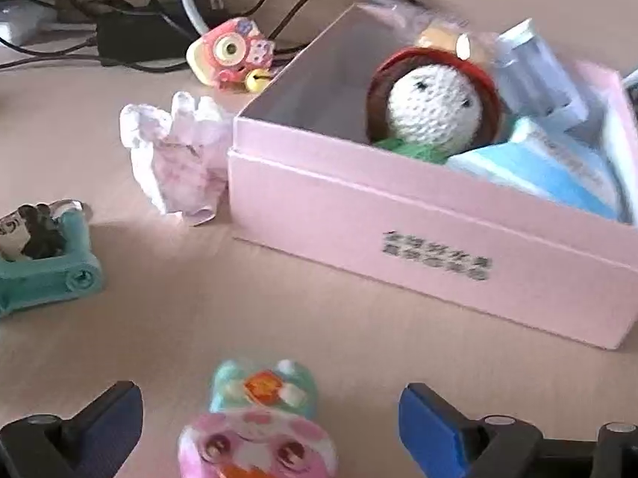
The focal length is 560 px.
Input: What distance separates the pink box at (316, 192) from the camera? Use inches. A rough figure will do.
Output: 9 inches.
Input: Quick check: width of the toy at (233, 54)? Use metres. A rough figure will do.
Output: Maybe 0.06 metres.
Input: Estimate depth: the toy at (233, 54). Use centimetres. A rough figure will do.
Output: Close to 38 centimetres.
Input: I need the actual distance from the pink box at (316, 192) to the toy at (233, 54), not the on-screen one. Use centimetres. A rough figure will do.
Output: About 19 centimetres, straight-line.
